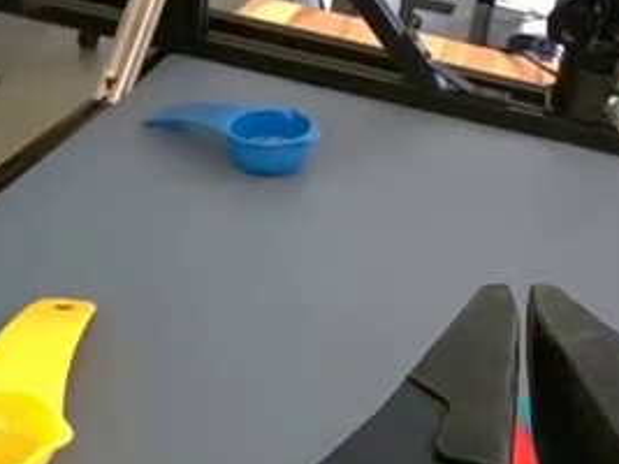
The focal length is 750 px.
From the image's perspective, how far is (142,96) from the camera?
2.093 feet

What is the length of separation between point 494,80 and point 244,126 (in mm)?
259

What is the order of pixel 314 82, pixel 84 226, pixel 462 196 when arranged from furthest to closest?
pixel 314 82, pixel 462 196, pixel 84 226

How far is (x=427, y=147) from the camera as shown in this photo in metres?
0.61

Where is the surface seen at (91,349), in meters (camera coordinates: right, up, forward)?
(-0.105, -0.058, 0.406)

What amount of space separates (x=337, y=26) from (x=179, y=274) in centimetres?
41.2

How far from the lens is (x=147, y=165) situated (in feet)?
1.81

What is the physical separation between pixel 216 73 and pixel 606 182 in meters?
0.35

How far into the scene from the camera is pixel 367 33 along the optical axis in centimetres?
75.8

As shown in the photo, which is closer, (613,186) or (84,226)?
(84,226)

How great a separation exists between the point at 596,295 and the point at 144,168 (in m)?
0.32

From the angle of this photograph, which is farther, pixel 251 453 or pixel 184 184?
pixel 184 184

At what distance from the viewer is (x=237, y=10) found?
0.76 m

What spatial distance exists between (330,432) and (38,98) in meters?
2.42

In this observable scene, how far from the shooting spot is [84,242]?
0.48 metres

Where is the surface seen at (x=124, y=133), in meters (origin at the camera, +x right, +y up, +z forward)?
(-0.132, 0.073, 0.587)

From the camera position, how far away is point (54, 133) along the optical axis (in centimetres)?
57.9

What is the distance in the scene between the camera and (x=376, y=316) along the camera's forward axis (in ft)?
1.44

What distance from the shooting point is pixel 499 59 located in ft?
2.46

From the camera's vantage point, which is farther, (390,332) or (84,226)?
(84,226)

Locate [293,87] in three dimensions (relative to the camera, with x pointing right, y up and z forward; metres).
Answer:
(-0.012, 0.128, 0.676)

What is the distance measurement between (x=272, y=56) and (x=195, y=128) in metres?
0.13

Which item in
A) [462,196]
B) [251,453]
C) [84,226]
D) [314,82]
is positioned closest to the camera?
[251,453]
